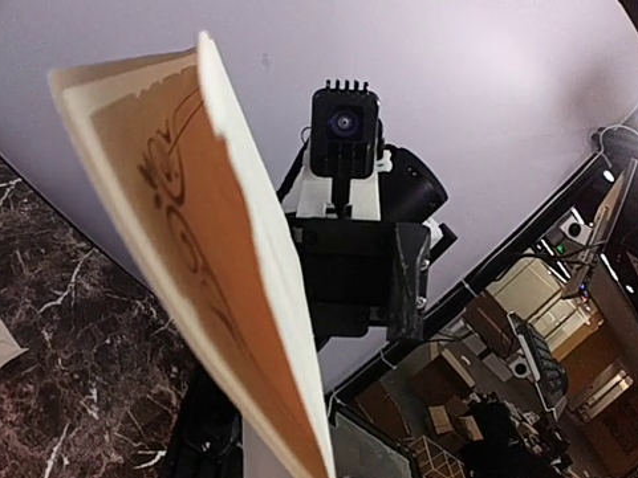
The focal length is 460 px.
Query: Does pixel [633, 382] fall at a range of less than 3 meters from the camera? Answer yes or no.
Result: No
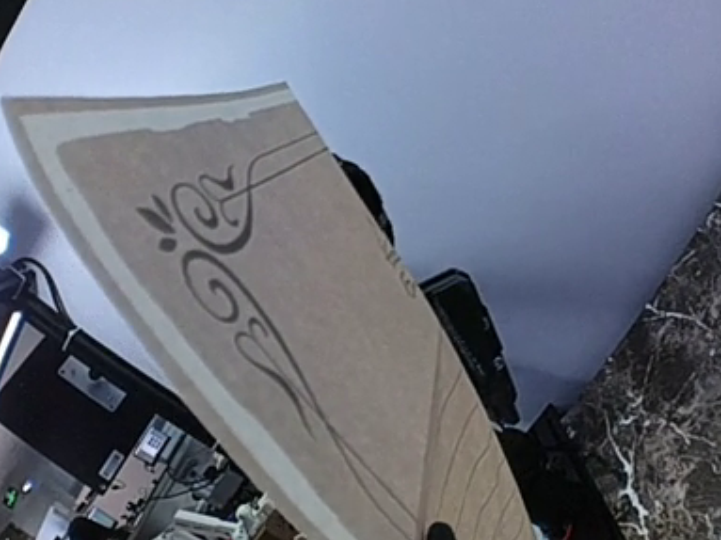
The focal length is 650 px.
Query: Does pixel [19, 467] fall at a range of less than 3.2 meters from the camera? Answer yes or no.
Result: No
